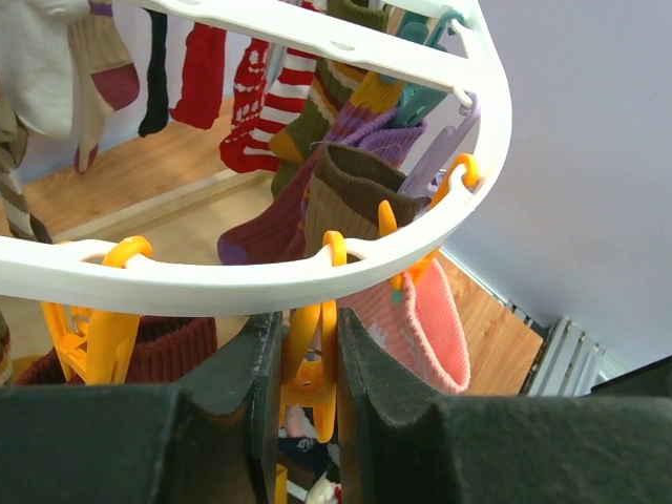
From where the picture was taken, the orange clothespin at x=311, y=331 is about 13.0 cm away.
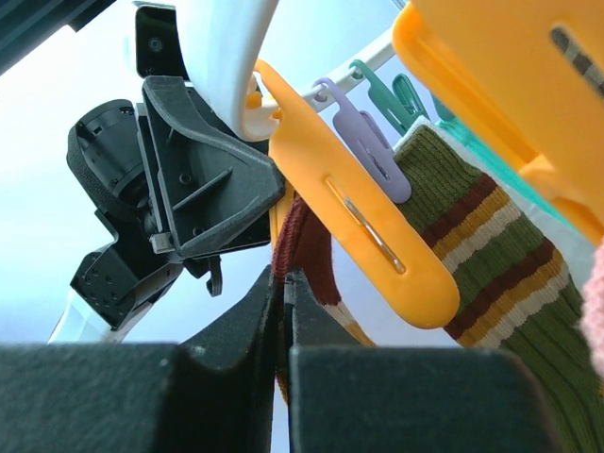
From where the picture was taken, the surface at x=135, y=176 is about 29.2 cm away.
